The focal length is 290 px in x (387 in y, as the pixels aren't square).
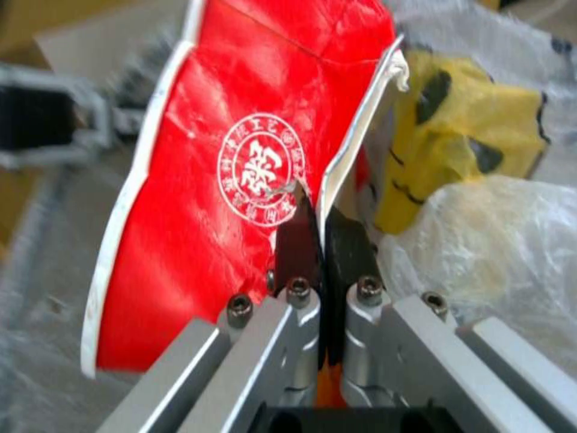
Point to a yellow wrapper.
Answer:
(463, 125)

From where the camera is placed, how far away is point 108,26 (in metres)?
0.359

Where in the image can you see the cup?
[216, 181]
